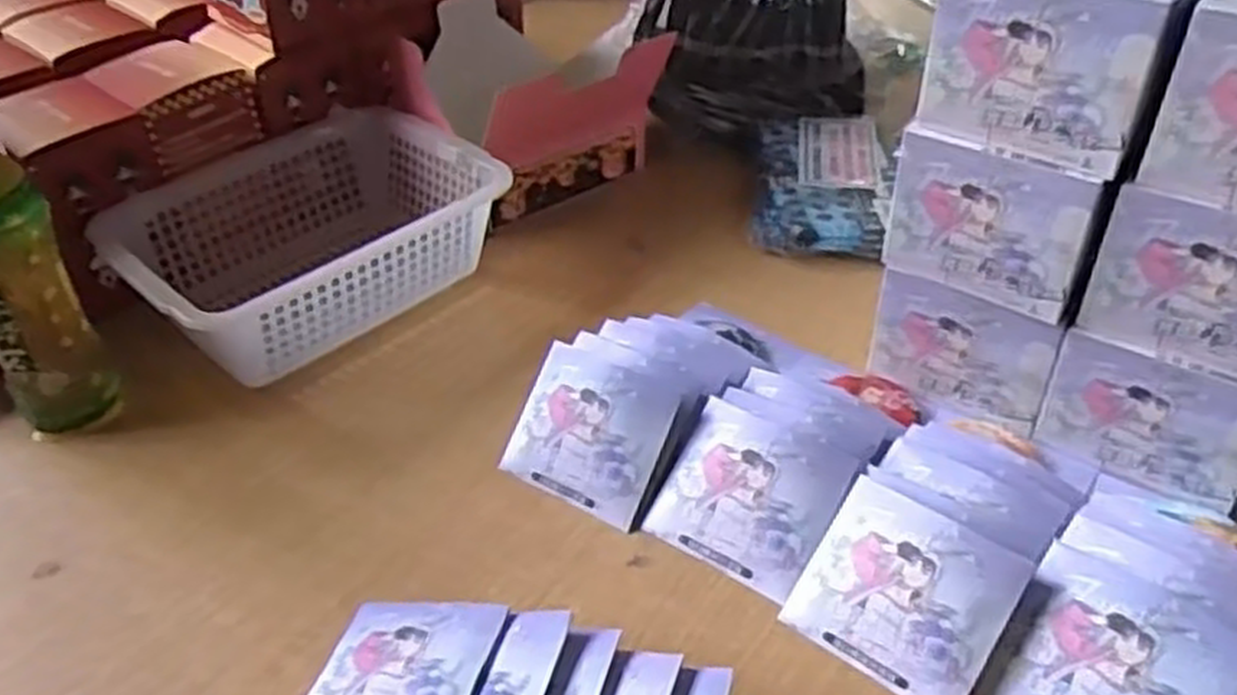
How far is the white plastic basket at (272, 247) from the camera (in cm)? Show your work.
Edge pixels: (157, 311), (482, 148)
Actual size ≈ 27.3 cm
Apparent size = √((482 − 157)² + (311 − 148)²) = 364 px
Focal length ≈ 1010 px
Distance = focal length × actual size ÷ apparent size = 1010 × 27.3 ÷ 364 = 75.8 cm
